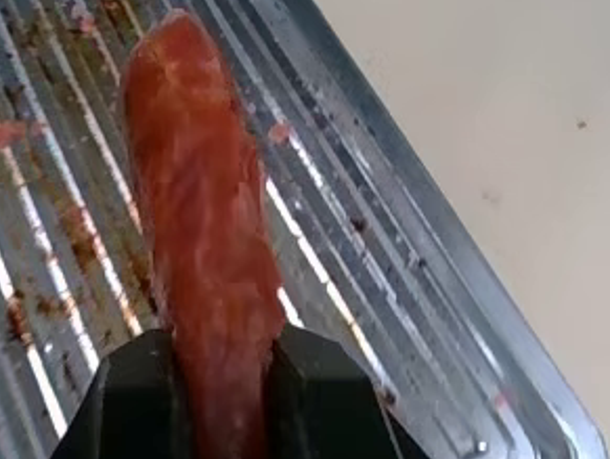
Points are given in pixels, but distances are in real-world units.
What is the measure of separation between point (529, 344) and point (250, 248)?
0.139 meters

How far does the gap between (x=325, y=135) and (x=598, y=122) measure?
8.8 cm

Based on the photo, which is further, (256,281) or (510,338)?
(510,338)

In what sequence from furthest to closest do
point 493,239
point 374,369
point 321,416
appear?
point 493,239 > point 374,369 > point 321,416

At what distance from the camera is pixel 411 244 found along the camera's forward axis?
0.698 ft

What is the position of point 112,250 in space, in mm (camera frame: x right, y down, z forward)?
(-45, 5, 190)

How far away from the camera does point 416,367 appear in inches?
7.75

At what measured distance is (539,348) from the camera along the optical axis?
0.210 meters

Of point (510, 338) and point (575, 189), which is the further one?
point (575, 189)

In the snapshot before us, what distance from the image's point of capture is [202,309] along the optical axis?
81 mm

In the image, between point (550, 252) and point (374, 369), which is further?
point (550, 252)

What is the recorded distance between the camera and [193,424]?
0.076 metres

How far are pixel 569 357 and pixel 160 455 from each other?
174 mm

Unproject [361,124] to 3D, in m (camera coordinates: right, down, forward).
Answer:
(0.014, -0.028, 0.227)

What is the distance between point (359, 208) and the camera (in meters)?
0.215

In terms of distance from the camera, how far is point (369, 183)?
0.718 feet

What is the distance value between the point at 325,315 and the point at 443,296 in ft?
0.099

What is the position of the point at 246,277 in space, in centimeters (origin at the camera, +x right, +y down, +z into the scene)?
(-0.6, 0.5, 8.4)

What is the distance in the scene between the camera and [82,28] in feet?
0.724

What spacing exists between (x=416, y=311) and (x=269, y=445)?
132 millimetres

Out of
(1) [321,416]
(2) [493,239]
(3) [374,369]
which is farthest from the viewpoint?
(2) [493,239]

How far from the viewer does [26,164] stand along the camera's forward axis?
0.196 m
